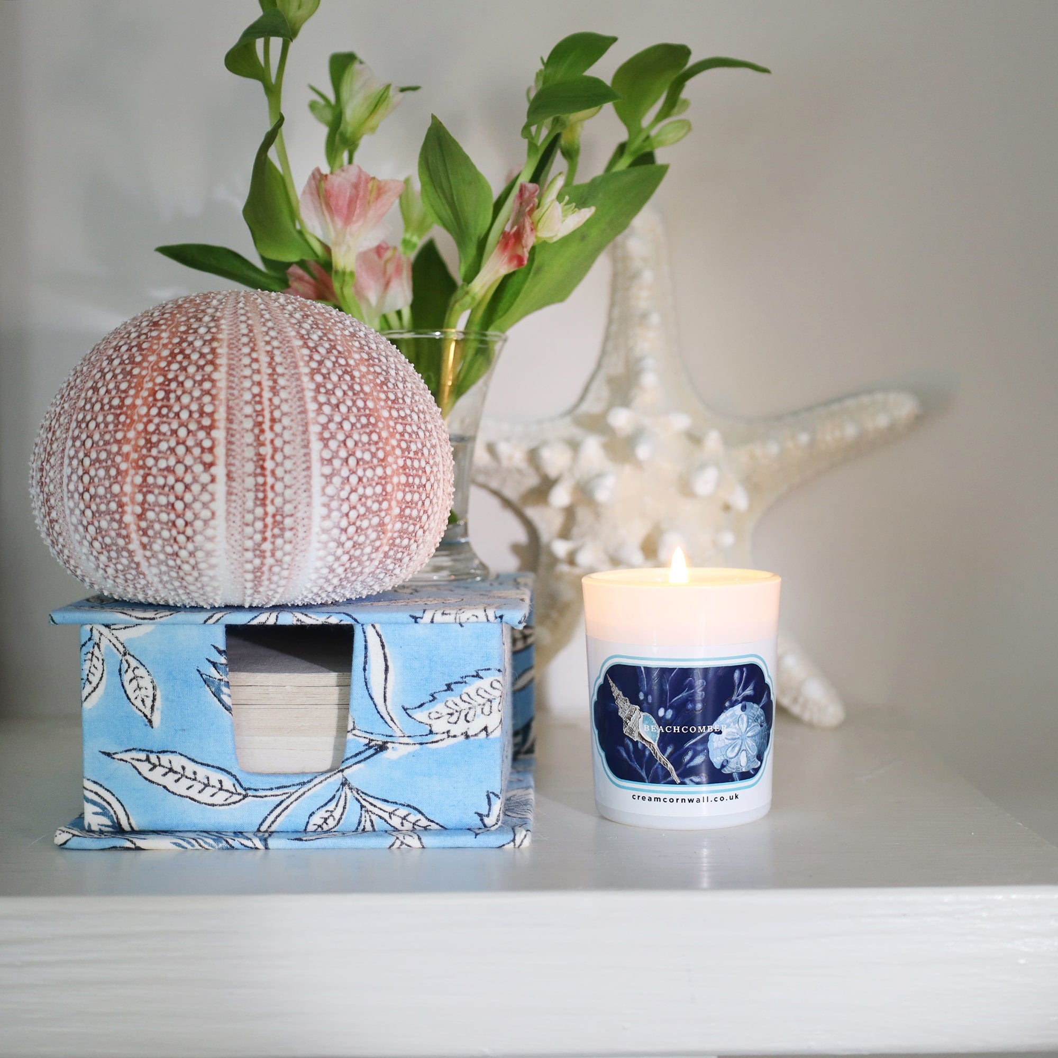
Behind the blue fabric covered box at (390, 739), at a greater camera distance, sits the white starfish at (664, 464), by five inches.
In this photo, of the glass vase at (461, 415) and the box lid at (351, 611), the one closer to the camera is the box lid.
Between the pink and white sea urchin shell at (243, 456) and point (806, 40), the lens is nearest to the pink and white sea urchin shell at (243, 456).
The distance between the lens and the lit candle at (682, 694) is sixteen inches.
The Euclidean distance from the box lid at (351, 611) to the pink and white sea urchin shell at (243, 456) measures two inches.
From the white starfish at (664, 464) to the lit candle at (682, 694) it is five inches.
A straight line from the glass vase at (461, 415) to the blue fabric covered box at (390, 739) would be five inches long.
